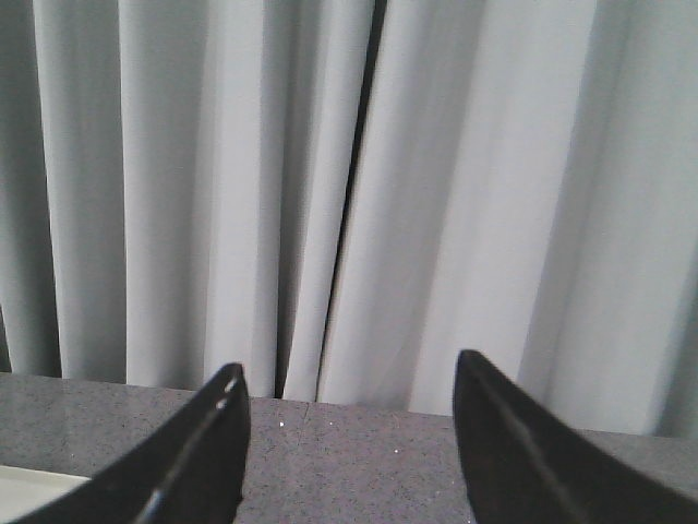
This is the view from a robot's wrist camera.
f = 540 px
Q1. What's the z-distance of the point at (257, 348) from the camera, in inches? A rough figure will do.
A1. 25

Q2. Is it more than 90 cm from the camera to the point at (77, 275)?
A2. Nope.

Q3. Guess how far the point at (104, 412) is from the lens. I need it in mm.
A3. 613

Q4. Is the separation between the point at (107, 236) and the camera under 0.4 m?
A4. Nope.

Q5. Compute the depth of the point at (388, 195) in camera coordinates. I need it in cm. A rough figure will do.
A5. 59

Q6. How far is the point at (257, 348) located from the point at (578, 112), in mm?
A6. 441

